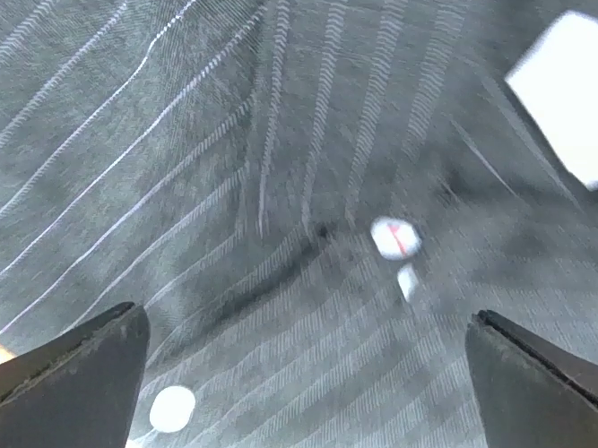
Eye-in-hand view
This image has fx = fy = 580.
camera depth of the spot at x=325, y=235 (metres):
0.189
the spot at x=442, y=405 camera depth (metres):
0.231
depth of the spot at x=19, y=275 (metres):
0.197
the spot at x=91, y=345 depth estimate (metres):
0.114
